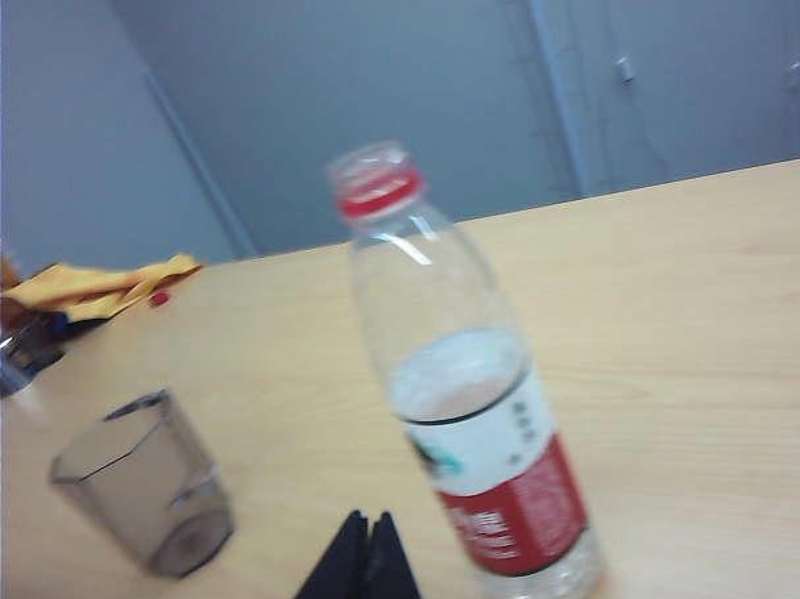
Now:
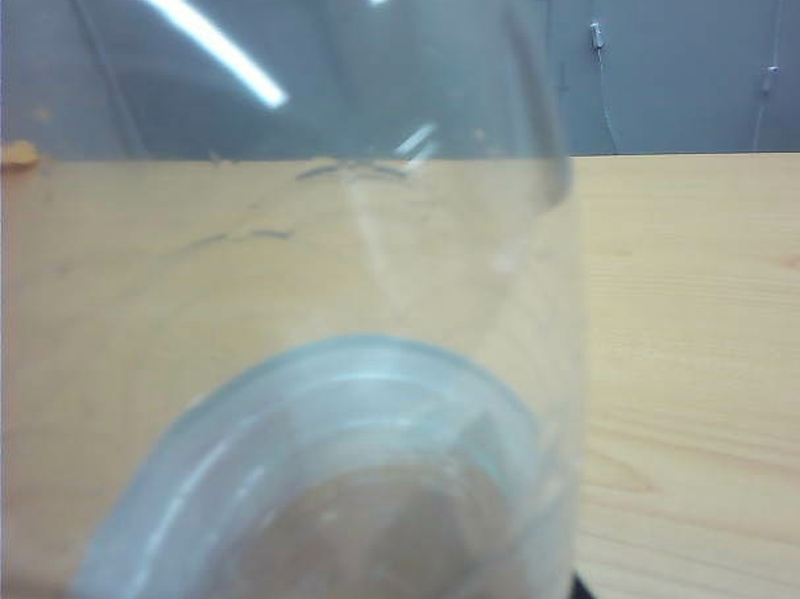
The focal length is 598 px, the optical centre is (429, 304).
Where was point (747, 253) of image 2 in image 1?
[719, 249]
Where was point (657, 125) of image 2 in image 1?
[697, 137]
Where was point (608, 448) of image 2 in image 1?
[621, 380]
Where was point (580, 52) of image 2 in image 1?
[612, 87]
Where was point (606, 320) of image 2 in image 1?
[622, 309]
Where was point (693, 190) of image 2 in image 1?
[687, 208]
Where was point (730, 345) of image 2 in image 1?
[700, 311]
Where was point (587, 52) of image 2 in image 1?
[618, 86]
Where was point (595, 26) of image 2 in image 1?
[622, 63]
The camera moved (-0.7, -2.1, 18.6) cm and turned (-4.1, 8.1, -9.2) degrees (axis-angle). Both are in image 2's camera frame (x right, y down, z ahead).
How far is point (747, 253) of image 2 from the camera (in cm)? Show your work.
Same point in image 1: (719, 249)
Lens distortion: small
Corrected for the turn = (719, 249) rotated by (4.1, -8.1, 9.2) degrees = (630, 248)
Disparity in x = 630 - 747 = -117 px
Pixels from centre = 630 - 429 = 201 px
Depth = (focal length · move right - pixels from centre · move ahead) / disparity = (598 · (-0.7) - 201 · 18.6) / (-117) = (-418.6 - 3738.6) / (-117) = -4157.2 / (-117) = 35.5 cm
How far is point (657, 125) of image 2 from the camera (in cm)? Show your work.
Same point in image 1: (697, 137)
Lens distortion: small
Corrected for the turn = (697, 137) rotated by (4.1, -8.1, 9.2) degrees = (631, 138)
Disparity in x = 631 - 657 = -26 px
Pixels from centre = 631 - 429 = 202 px
Depth = (focal length · move right - pixels from centre · move ahead) / disparity = (598 · (-0.7) - 202 · 18.6) / (-26) = (-418.6 - 3757.2) / (-26) = -4175.8 / (-26) = 160.6 cm
